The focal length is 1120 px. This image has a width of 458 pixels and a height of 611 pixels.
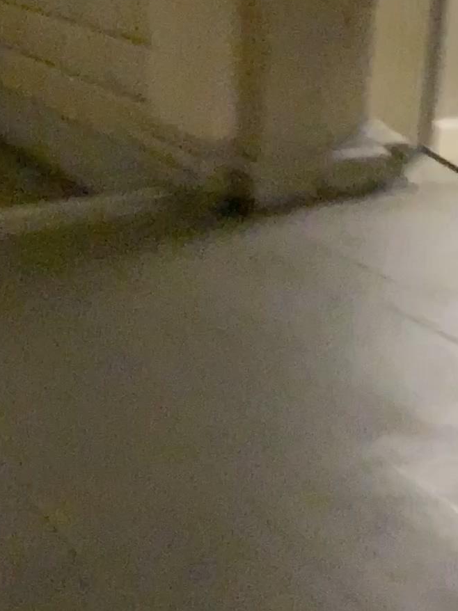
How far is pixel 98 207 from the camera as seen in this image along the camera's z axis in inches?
180

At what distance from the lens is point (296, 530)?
237cm

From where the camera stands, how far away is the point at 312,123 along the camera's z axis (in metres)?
4.71

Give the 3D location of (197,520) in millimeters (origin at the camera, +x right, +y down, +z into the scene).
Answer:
(-67, 457, 2400)

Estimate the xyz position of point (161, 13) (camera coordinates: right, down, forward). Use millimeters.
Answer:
(-290, -1238, 4729)

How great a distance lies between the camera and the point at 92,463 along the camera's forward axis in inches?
103

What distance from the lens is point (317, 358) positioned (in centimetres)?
321

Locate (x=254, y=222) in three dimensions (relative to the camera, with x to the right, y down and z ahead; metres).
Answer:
(0.10, -0.33, 4.46)

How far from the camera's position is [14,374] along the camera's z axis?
10.0 ft

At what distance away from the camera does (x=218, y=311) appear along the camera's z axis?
354 centimetres

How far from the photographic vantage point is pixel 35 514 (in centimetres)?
240

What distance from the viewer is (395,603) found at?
7.04 feet
